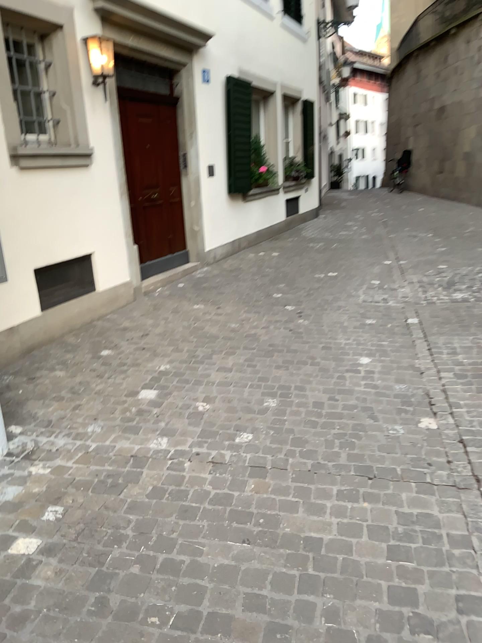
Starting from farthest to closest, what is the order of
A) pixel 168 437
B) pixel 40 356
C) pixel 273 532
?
pixel 40 356
pixel 168 437
pixel 273 532

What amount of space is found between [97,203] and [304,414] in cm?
298

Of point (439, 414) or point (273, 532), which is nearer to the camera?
point (273, 532)

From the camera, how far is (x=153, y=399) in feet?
11.0

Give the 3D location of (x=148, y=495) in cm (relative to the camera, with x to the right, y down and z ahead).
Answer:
(-42, 79, 242)

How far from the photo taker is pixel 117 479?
253cm

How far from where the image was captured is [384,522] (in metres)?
2.21

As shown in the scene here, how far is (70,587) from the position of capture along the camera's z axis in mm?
1922

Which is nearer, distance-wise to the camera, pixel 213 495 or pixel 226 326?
pixel 213 495

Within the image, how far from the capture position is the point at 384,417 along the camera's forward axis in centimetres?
305

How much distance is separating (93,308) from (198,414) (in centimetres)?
212

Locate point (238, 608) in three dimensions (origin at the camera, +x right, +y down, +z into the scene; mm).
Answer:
(-12, 975, 1813)

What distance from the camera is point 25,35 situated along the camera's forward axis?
3.99m

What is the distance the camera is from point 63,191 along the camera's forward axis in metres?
4.45

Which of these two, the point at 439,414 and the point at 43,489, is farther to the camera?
the point at 439,414

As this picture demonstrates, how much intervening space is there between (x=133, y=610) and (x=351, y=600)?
2.44ft

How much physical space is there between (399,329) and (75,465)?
2898 mm

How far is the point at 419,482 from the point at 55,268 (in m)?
3.25

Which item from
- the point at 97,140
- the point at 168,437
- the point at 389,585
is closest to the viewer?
the point at 389,585

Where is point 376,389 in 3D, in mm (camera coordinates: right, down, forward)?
(855, 442, 3400)

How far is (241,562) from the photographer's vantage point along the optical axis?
2.01m

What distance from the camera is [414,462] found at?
2.62 metres

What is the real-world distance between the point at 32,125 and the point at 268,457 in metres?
3.16
